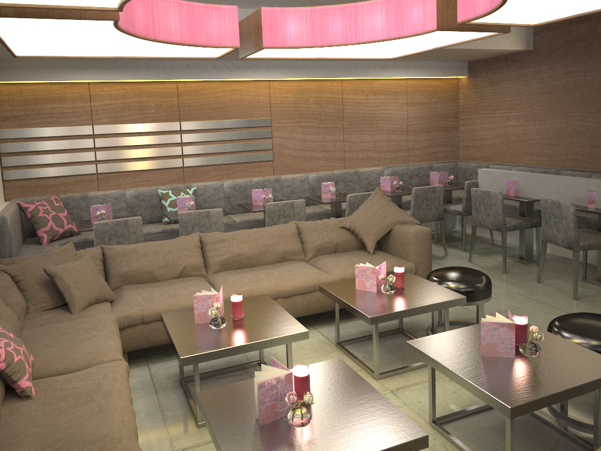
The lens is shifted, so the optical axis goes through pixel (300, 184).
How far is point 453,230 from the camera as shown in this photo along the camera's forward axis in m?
6.68

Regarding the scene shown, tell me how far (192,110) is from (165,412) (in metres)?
3.72

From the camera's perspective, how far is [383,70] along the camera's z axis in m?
6.50

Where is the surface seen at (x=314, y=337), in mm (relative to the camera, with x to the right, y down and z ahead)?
(99, 1053, 3567)

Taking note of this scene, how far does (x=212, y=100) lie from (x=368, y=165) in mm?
2194

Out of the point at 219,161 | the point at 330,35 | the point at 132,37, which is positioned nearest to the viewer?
the point at 132,37

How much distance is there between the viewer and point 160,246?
3722 millimetres

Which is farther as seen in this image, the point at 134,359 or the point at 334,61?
the point at 334,61

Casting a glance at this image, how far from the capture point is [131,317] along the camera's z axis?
3.14 metres

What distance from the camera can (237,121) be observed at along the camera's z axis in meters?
6.01

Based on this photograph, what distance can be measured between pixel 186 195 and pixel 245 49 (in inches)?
107

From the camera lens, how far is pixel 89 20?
6.63 ft

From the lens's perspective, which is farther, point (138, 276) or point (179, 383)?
point (138, 276)

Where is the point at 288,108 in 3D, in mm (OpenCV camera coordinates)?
(-145, -919, 6251)

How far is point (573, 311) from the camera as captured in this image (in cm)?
383

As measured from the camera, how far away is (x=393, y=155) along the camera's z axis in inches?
271

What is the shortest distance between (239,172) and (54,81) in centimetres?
215

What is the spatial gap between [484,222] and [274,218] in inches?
79.6

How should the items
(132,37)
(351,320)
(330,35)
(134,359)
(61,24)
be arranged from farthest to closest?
(351,320)
(134,359)
(330,35)
(132,37)
(61,24)

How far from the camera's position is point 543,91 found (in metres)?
5.91

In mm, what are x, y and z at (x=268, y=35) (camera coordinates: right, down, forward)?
(-180, -837, 2914)

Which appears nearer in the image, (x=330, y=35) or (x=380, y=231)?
(x=330, y=35)

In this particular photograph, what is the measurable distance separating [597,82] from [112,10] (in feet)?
16.7
